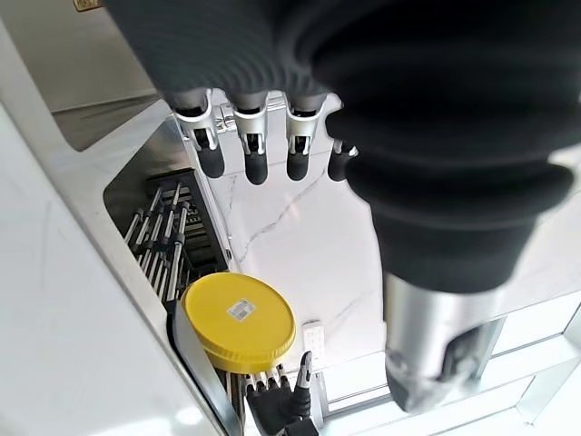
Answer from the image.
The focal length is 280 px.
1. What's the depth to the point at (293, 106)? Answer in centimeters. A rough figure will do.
13 centimeters or so.
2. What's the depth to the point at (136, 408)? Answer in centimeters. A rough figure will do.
15 centimeters or so.
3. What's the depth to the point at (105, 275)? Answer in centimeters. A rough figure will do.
15 centimeters or so.
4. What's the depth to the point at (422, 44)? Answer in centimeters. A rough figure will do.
4 centimeters or so.
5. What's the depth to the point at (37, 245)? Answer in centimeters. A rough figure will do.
11 centimeters or so.
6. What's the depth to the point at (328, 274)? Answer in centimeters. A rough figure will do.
90 centimeters or so.
